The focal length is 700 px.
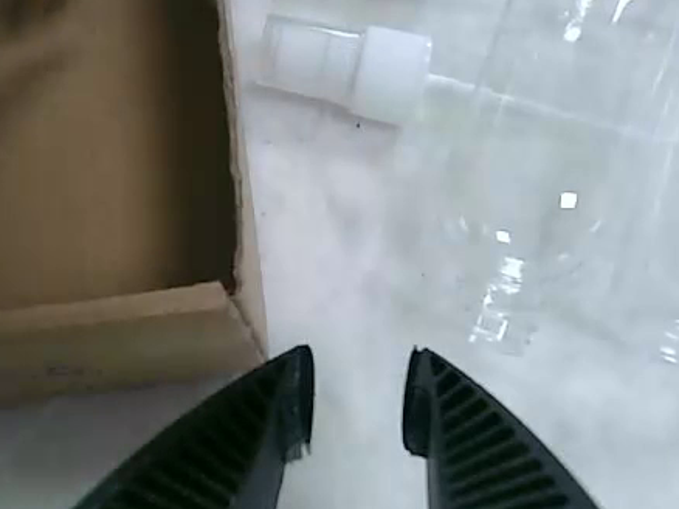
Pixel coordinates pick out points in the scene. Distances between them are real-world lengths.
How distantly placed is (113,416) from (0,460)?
2.7 cm

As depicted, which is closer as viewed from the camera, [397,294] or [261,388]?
[261,388]

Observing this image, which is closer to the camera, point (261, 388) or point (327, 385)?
point (261, 388)

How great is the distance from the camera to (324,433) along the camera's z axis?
161mm

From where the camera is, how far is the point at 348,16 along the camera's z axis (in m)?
0.206

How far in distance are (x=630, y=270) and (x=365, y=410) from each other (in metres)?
0.076

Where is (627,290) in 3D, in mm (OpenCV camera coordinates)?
(72, 9, 173)

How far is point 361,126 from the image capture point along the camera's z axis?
19.2cm

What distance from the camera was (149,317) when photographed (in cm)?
10.9

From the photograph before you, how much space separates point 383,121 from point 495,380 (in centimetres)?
7.6

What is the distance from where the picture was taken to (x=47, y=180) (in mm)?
185

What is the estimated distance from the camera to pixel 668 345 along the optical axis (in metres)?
0.167

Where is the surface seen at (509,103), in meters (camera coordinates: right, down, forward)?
(0.047, -0.041, 0.194)

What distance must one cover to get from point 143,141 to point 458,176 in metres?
0.084

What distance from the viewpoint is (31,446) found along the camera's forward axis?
16.2 cm

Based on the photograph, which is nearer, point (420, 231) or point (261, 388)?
point (261, 388)

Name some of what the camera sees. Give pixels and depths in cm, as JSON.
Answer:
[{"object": "cardboard box", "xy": [48, 343], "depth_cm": 11.7}]

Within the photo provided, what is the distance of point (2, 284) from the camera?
0.576ft
